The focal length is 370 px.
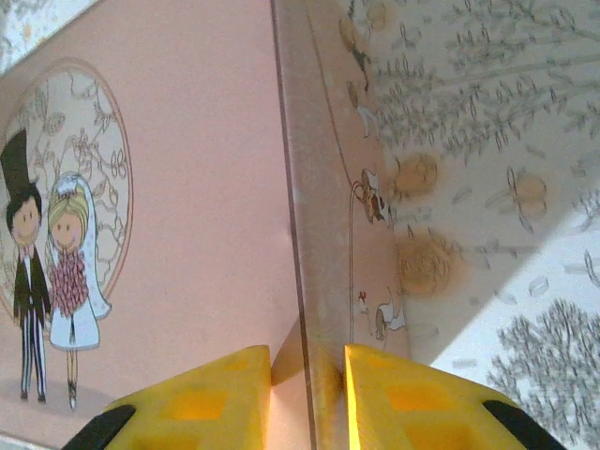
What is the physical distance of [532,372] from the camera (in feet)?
0.451

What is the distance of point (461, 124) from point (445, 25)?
0.149 ft

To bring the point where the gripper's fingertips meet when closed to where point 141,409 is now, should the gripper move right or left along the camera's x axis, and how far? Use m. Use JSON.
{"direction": "left", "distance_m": 0.029}

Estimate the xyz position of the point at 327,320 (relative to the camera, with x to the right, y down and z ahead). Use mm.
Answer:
(6, 23, 87)

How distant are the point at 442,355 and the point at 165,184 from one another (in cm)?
12.9

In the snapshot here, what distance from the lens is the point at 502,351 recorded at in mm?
143

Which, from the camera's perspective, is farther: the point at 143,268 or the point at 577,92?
the point at 577,92

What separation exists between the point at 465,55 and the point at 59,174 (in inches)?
6.77

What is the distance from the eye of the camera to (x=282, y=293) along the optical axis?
0.086m

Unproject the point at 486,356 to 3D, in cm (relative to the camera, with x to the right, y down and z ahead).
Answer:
(7.4, 5.3, 14.6)

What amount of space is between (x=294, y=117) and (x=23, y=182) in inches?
5.15

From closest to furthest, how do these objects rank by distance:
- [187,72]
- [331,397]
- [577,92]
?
[331,397] < [187,72] < [577,92]

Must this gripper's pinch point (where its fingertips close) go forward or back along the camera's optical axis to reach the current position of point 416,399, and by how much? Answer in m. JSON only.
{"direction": "back", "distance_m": 0.021}

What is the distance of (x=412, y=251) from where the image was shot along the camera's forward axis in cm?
16.2

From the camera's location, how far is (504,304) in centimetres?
14.3

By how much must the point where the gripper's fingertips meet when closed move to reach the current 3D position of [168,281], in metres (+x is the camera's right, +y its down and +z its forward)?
(-0.041, -0.019, 0.014)

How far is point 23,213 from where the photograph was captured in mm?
150

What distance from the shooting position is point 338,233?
0.101 metres

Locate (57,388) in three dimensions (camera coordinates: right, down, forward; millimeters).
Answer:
(-89, 60, 131)

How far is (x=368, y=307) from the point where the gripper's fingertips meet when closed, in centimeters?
2.9

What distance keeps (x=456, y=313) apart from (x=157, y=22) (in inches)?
6.06

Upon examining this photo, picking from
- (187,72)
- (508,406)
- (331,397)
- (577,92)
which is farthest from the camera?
(577,92)

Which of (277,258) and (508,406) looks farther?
(277,258)

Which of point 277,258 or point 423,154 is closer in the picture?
point 277,258

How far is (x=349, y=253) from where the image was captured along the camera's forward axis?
0.105 m

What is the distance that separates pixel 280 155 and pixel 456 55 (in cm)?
11.4

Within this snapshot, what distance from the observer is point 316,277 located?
86mm
